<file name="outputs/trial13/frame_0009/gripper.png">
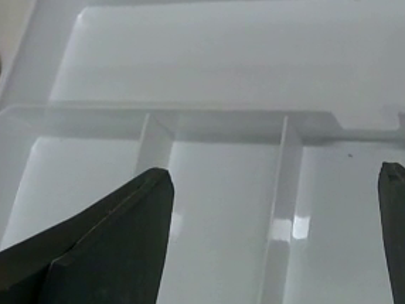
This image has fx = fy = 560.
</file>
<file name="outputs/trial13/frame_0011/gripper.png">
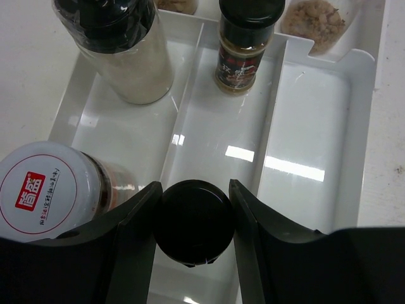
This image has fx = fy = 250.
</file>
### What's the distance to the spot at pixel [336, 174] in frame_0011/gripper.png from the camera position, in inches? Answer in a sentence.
The z-distance from the camera to the spot at pixel [336, 174] in frame_0011/gripper.png is 9 in.

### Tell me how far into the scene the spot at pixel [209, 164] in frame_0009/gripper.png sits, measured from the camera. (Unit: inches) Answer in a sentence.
The spot at pixel [209, 164] in frame_0009/gripper.png lies at roughly 13 in from the camera.

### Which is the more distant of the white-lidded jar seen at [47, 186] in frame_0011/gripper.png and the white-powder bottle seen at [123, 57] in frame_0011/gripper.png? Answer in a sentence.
For the white-lidded jar seen at [47, 186] in frame_0011/gripper.png versus the white-powder bottle seen at [123, 57] in frame_0011/gripper.png, the deeper object is the white-powder bottle.

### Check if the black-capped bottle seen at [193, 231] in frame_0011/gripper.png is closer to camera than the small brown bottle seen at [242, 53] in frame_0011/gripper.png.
yes

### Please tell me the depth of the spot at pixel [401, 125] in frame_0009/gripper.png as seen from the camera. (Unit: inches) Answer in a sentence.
Seen from the camera, the spot at pixel [401, 125] in frame_0009/gripper.png lies at a depth of 10 in.

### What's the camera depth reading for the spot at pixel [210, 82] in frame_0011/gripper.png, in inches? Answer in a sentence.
The z-distance from the camera to the spot at pixel [210, 82] in frame_0011/gripper.png is 10 in.

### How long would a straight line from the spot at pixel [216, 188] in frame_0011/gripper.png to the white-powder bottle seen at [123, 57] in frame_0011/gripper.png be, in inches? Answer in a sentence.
As the crow flies, the spot at pixel [216, 188] in frame_0011/gripper.png to the white-powder bottle seen at [123, 57] in frame_0011/gripper.png is 4 in.

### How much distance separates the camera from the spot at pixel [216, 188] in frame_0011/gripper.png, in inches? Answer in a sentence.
The spot at pixel [216, 188] in frame_0011/gripper.png appears at a camera distance of 5 in.

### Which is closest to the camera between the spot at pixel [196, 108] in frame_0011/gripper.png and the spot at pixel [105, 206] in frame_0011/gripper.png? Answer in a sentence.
Of the spot at pixel [105, 206] in frame_0011/gripper.png and the spot at pixel [196, 108] in frame_0011/gripper.png, the one nearer the lens is the spot at pixel [105, 206] in frame_0011/gripper.png.

